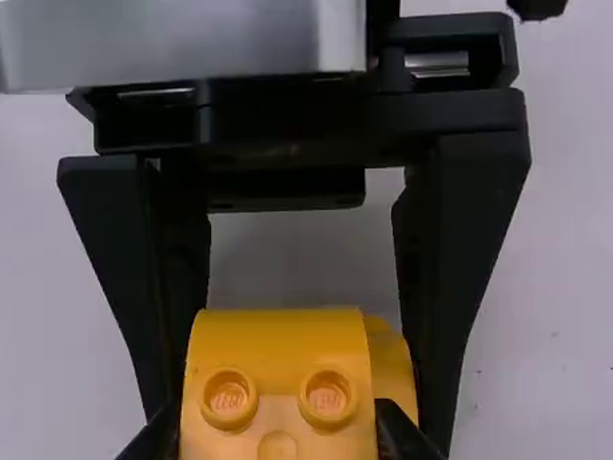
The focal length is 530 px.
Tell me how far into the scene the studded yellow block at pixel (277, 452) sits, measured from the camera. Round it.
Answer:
About 8 cm from the camera.
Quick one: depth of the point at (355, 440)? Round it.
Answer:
Looks like 8 cm.
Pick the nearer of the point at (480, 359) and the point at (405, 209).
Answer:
The point at (405, 209) is nearer the lens.
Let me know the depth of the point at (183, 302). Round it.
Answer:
13 cm.
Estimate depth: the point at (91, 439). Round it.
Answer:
15 cm from the camera.
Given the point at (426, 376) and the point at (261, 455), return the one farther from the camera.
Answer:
That would be the point at (426, 376).
